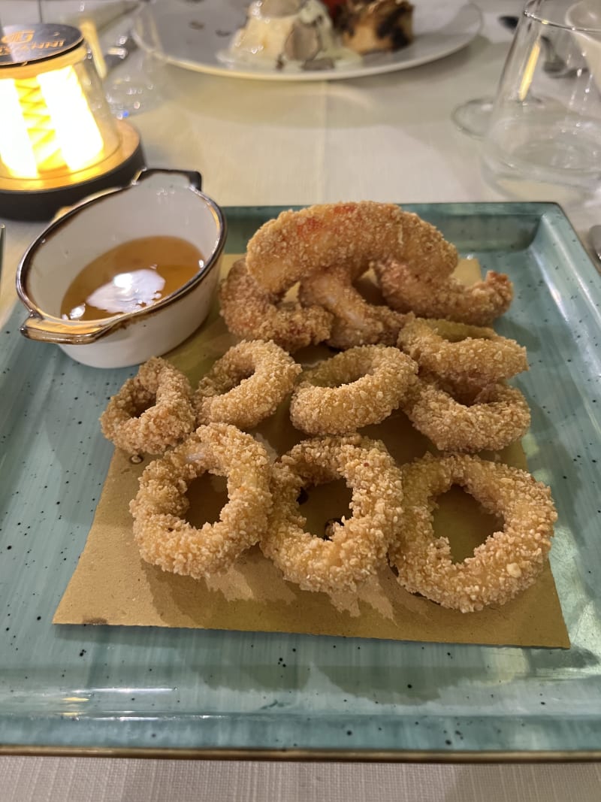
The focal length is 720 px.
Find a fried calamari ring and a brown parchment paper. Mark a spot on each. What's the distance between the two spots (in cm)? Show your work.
Fried calamari ring: at (493, 555), depth ~ 24.0 cm
Brown parchment paper: at (258, 581), depth ~ 24.7 cm
Difference in the image plane ~ 8.0 cm
Depth difference = 24.7 - 24.0 = 0.7 cm
Total distance = sqrt(difference in the image plane**2 + depth difference**2) = sqrt(8.0**2 + 0.7**2) = 8.0 cm
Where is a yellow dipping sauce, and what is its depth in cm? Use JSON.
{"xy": [131, 276], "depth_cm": 33.1}
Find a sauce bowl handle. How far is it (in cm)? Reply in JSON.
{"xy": [62, 331], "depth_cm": 27.8}
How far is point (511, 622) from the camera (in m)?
0.24
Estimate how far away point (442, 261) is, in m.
0.30
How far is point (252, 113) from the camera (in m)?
0.51
